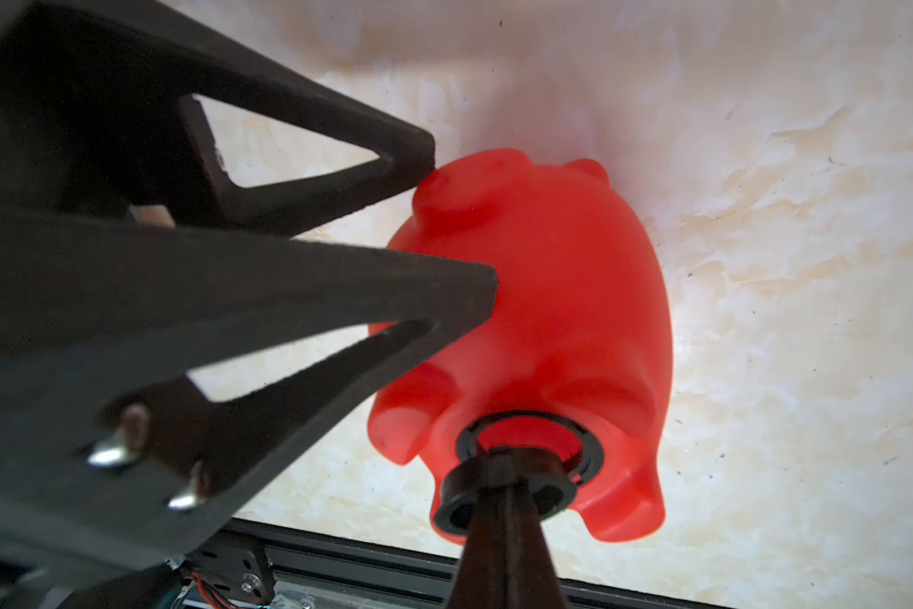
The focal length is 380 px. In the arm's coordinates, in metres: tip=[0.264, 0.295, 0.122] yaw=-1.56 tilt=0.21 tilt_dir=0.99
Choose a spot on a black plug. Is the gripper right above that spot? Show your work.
Black plug: pixel (458, 493)
Going straight down, the gripper lands at: (546, 307)
Gap right in the picture ≈ -0.009 m
Gap up in the picture ≈ 0.009 m (as if seen from straight overhead; perspective puts the point's pixel below the landing spot)
Picture right, in the arm's axes = (cos(yaw), sin(yaw)) = (cos(-1.56), sin(-1.56)) = (0.011, -1.000)
Picture up, in the arm's axes = (-sin(yaw), cos(yaw)) = (1.000, 0.011)
Move = gap right × picture right + gap up × picture up = -0.009 × (0.011, -1.000) + 0.009 × (1.000, 0.011) = (0.009, 0.009) m
New position = tip + move = (0.264, 0.295) + (0.009, 0.009) = (0.273, 0.304) m
Length of the move = √(0.009² + 0.009²) = 0.013 m
Lined up (within 0.02 m)? 0.013 < 0.02, so yes
